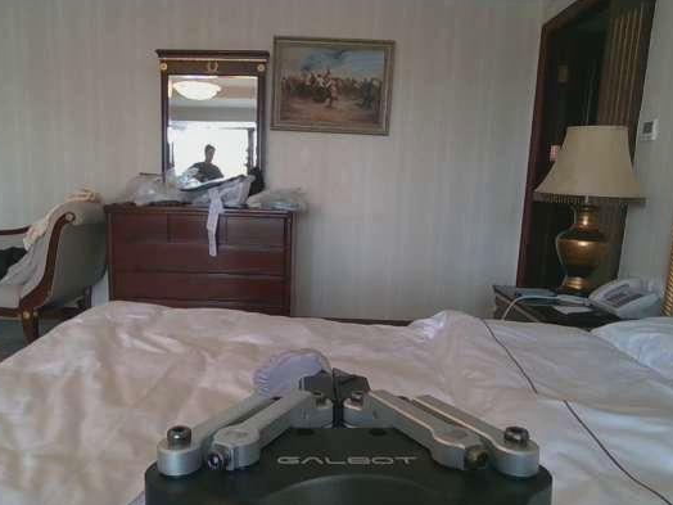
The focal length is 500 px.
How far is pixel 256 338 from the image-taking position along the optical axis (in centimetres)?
142.0

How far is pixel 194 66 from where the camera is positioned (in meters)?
3.362

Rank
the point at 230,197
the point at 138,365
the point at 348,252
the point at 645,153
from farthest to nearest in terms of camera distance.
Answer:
the point at 348,252, the point at 230,197, the point at 645,153, the point at 138,365

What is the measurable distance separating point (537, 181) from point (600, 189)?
1.393 m

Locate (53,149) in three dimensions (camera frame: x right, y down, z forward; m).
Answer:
(-2.020, -0.735, 3.472)

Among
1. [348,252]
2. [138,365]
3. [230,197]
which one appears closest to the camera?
[138,365]

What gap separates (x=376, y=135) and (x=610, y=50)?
1.439 metres

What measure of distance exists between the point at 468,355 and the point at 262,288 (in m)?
2.059

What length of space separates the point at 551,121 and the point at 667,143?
1313mm

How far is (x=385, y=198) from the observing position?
3.574 metres

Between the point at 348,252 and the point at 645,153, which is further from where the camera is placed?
the point at 348,252

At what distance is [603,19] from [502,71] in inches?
25.24

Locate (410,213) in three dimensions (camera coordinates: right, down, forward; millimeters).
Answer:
(513, -269, 3592)

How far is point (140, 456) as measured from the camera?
0.773 meters

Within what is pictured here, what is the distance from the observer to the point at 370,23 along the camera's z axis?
11.209 ft

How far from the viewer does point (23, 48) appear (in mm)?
3376

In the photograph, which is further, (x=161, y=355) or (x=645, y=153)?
(x=645, y=153)

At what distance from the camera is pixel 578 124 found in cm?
334.7

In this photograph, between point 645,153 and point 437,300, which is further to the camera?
point 437,300

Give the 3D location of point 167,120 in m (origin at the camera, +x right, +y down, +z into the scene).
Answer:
(-1.163, -0.911, 3.416)

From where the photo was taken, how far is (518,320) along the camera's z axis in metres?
2.107

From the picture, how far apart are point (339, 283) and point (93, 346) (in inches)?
97.44

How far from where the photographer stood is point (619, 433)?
81.8cm
